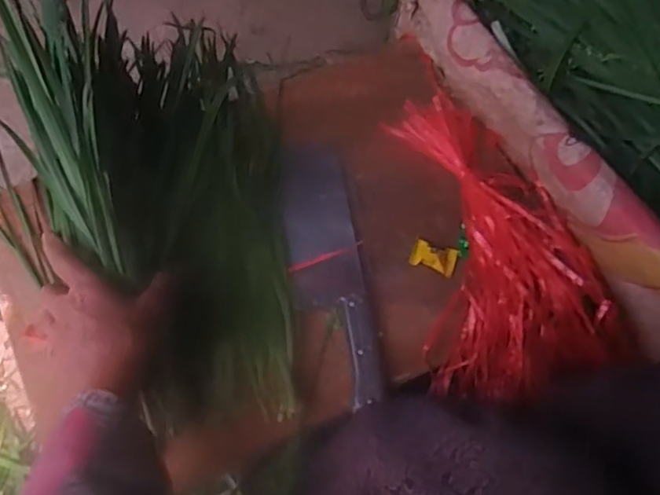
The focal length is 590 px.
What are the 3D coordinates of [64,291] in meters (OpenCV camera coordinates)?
(-0.205, 0.034, 0.446)

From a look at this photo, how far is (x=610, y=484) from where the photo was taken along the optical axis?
0.322 metres

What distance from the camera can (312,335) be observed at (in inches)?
21.09

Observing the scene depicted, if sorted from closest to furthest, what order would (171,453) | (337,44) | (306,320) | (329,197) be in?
(171,453) < (306,320) < (329,197) < (337,44)

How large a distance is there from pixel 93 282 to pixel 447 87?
40.9 cm

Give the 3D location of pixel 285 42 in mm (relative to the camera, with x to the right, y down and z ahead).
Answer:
(-84, -386, 1114)

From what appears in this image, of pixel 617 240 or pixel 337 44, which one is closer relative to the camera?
pixel 617 240

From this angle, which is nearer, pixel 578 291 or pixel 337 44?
pixel 578 291

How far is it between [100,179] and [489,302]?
0.352 meters

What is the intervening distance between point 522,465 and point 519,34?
1.504 ft

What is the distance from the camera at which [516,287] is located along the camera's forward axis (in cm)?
54.4

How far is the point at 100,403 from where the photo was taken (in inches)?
14.52

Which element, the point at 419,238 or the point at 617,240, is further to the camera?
the point at 419,238

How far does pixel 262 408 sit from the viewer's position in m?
0.508

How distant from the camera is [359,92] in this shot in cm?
65.4

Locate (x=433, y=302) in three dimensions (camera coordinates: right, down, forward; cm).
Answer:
(9.5, 5.2, 56.0)

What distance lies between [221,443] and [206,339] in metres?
0.089

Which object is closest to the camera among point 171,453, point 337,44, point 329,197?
point 171,453

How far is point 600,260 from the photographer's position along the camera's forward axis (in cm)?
57.3

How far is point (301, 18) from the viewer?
3.772 ft

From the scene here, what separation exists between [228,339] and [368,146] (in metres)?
0.251

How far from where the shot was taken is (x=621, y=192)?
523mm

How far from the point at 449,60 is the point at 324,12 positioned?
0.598m
